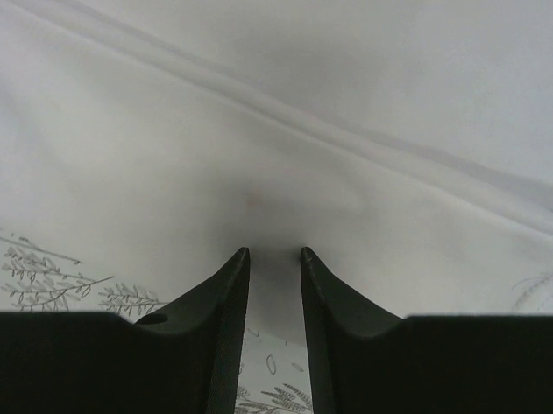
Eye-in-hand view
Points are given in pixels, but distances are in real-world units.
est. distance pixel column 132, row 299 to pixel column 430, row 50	17 centimeters
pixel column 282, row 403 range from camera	18 centimeters
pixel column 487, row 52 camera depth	12 centimeters
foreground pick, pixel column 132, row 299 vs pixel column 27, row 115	Pixel column 27, row 115
